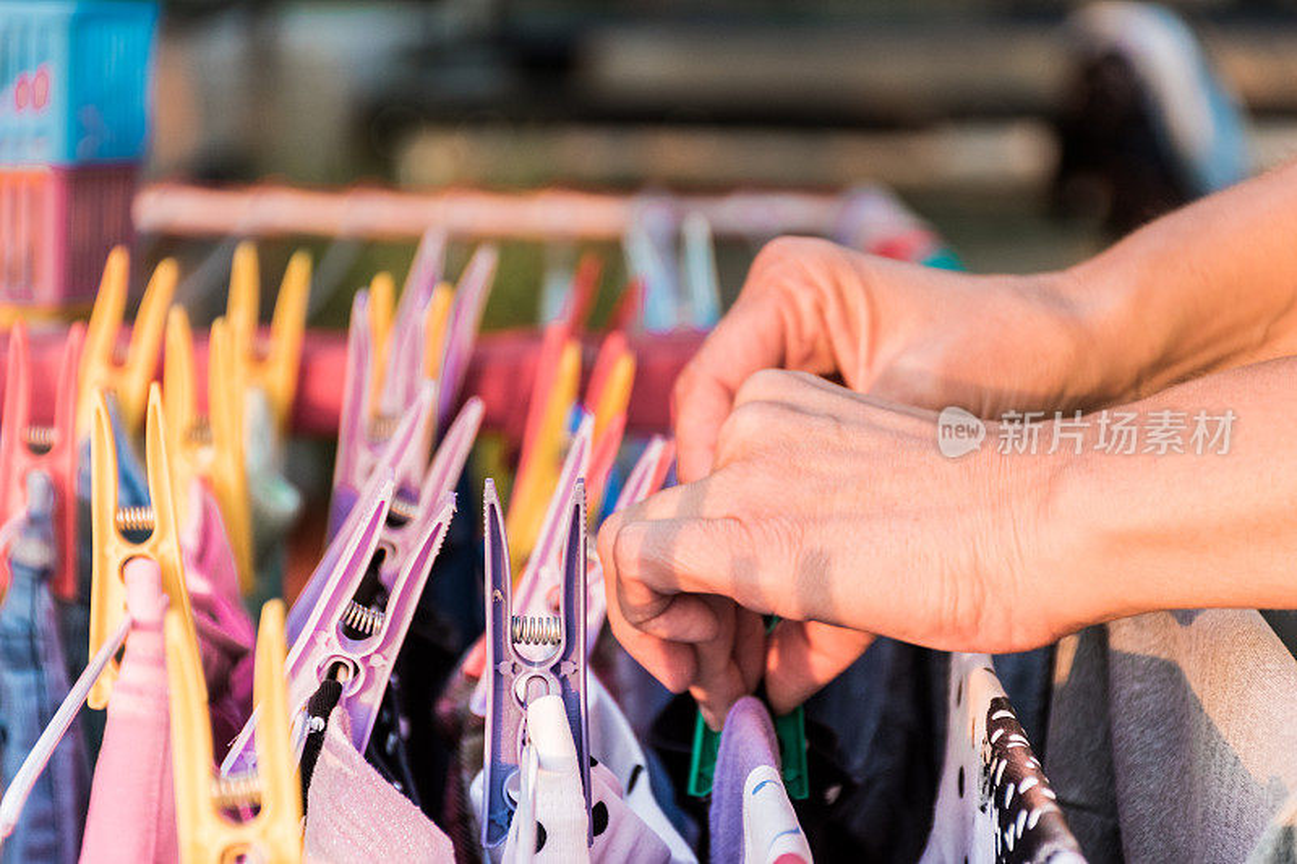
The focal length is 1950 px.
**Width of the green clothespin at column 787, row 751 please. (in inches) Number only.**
1.1

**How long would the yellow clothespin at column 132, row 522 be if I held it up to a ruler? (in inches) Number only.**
2.8

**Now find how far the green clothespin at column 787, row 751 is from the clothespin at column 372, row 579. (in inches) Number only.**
4.4

